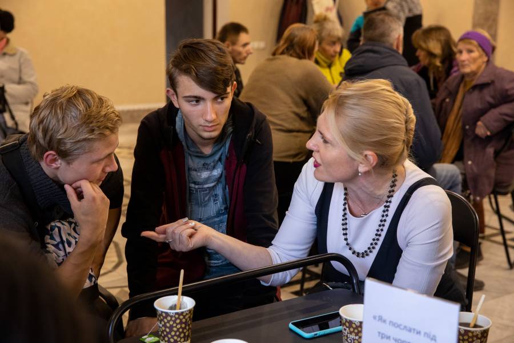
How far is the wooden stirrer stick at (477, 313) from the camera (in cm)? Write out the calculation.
Opposite edges: (483, 294), (471, 327)
True span across the view ≈ 6.9 cm
Span in pixels = √((483 − 471)² + (327 − 294)²) = 35 px
Focal length ≈ 630 px
Depth = focal length × true span ÷ span in pixels = 630 × 6.9 ÷ 35 = 124.2 cm
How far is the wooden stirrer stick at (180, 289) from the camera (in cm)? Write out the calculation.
Opposite edges: (182, 269), (177, 310)
True span across the view ≈ 8.6 cm
Span in pixels = √((182 − 177)² + (310 − 269)²) = 41 px
Depth = focal length × true span ÷ span in pixels = 630 × 8.6 ÷ 41 = 132.1 cm
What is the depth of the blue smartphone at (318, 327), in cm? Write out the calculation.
Opposite edges: (289, 329), (340, 318)
True span across the view ≈ 11.8 cm
Span in pixels = √((340 − 289)² + (329 − 318)²) = 52 px
Depth = focal length × true span ÷ span in pixels = 630 × 11.8 ÷ 52 = 143.0 cm
